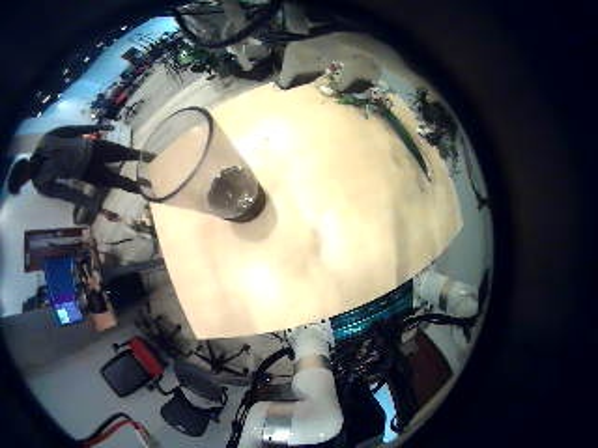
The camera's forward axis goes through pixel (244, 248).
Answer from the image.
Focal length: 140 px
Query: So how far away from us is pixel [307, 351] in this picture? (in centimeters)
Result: 27.6 cm.
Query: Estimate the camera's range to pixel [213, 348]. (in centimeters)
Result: 137.7 cm.
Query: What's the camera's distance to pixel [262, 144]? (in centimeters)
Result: 33.1 cm.
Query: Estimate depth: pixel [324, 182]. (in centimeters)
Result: 29.4 cm.
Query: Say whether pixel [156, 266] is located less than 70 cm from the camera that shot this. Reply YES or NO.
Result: NO.
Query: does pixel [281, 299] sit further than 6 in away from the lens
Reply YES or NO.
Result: YES.
